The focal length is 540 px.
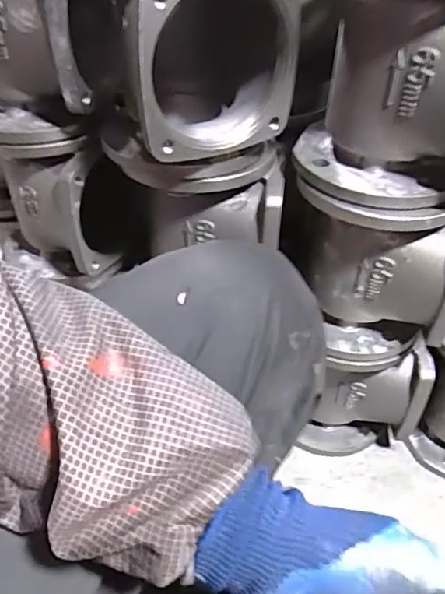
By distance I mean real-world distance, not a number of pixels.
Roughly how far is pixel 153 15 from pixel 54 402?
1.024ft

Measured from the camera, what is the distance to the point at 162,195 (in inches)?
25.70

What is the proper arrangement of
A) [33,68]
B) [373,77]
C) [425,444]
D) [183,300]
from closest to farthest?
1. [183,300]
2. [373,77]
3. [33,68]
4. [425,444]

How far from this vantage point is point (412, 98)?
0.464m

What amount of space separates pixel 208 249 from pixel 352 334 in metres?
0.365

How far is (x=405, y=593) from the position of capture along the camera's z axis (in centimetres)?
22.5

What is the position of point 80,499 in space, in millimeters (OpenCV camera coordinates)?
(-60, 86, 227)

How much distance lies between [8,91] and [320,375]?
46.9 centimetres

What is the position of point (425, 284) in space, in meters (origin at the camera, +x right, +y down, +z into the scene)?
(0.210, -0.012, 0.563)

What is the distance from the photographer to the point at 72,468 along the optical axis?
226 mm

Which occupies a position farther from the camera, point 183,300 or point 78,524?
point 183,300

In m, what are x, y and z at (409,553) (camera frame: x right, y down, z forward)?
(0.081, 0.112, 0.229)

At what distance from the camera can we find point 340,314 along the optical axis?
25.13 inches

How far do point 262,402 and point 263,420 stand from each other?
12mm

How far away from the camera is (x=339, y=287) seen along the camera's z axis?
0.612m

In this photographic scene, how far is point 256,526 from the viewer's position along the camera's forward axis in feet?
0.767

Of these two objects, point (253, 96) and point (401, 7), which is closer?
point (401, 7)

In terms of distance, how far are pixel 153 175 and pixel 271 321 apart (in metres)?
0.306

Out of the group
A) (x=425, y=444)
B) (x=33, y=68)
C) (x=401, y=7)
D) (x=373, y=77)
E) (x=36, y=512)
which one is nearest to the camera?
(x=36, y=512)

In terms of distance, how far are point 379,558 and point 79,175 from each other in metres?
0.509

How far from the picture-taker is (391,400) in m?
0.703

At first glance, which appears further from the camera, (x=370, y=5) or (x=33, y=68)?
(x=33, y=68)

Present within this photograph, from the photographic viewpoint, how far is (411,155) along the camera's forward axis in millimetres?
509
